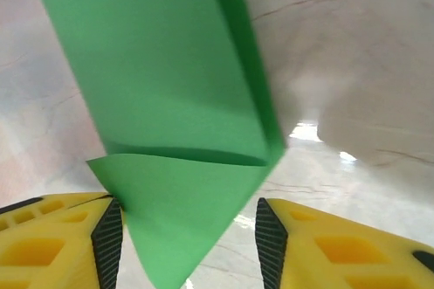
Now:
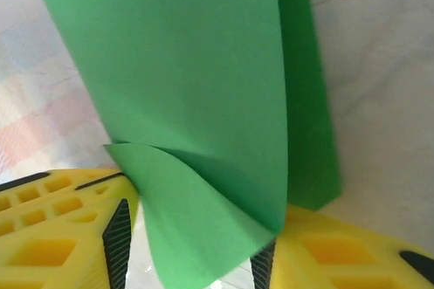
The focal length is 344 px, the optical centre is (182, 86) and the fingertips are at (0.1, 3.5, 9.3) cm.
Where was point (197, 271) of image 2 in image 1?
[190, 245]
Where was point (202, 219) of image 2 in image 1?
[187, 198]
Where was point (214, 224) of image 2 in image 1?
[202, 192]
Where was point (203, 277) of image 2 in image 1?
[198, 247]
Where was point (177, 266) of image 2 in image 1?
[166, 254]
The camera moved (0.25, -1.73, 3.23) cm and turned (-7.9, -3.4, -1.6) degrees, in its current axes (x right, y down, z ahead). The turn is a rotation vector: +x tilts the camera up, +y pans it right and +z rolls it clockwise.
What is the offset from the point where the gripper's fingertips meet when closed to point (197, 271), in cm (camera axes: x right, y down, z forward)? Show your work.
Match in image 1: (190, 245)
Lens distortion: small
Corrected for the turn = (190, 245) rotated by (7.9, 3.4, 1.6) degrees = (206, 191)
Shift in y = 191 - 271 = -80 px
Pixels from centre = 191 - 86 = 105 px
Depth = (focal length · move down - pixels from centre · move ahead) / shift = (344 · (-1.73) - 105 · 3.23) / (-80) = (-595.12 - 339.15) / (-80) = -934.27 / (-80) = 11.7 cm
Right of the camera = (x - centre x) · depth / focal length = (197 - 182) · 11.7 / 344 = 0.5 cm
Down from the camera = (y - centre y) · depth / focal length = (271 - 86) · 11.7 / 344 = 6.3 cm
From the fingertips = (right, down, depth) - fingertips = (0.5, 6.3, 11.7) - (0.1, 3.5, 9.3) = (0.4, 2.8, 2.4) cm
If I closed now, would that point be between the fingertips? no
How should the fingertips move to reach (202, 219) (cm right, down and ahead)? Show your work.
Match in image 1: (187, 198)
Lens distortion: small
Corrected for the turn = (187, 198) rotated by (7.9, 3.4, 1.6) degrees = (205, 148)
Shift in y = 148 - 219 = -71 px
Pixels from centre = 148 - 86 = 62 px
Depth = (focal length · move down - pixels from centre · move ahead) / shift = (344 · (-1.73) - 62 · 3.23) / (-71) = (-595.12 - 200.26) / (-71) = -795.38 / (-71) = 11.2 cm
Right of the camera = (x - centre x) · depth / focal length = (202 - 182) · 11.2 / 344 = 0.7 cm
Down from the camera = (y - centre y) · depth / focal length = (219 - 86) · 11.2 / 344 = 4.3 cm
From the fingertips = (right, down, depth) - fingertips = (0.7, 4.3, 11.2) - (0.1, 3.5, 9.3) = (0.6, 0.8, 1.9) cm
If I closed now, would that point be between the fingertips? maybe
